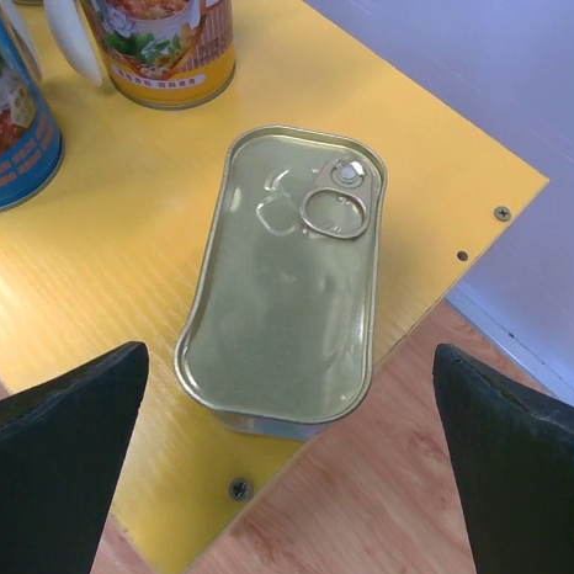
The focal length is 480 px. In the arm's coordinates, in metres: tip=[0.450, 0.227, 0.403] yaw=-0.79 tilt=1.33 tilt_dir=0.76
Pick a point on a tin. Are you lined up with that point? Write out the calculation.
Tin: at (288, 277)
Spot straight below the gripper: (288, 355)
Gap right in the picture ≈ -0.001 m
Gap up in the picture ≈ 0.021 m
Picture right, in the arm's axes = (cos(yaw), sin(yaw)) = (cos(-0.79), sin(-0.79)) = (0.704, -0.710)
Picture up, in the arm's axes = (-sin(yaw), cos(yaw)) = (0.710, 0.704)
Move = gap right × picture right + gap up × picture up = -0.001 × (0.704, -0.710) + 0.021 × (0.710, 0.704) = (0.014, 0.015) m
Target = tip + move = (0.450, 0.227) + (0.014, 0.015) = (0.464, 0.242) m
Distance to move = √(0.014² + 0.015²) = 0.021 m
Lined up (within 0.02 m)? 0.021 ≥ 0.02, so no
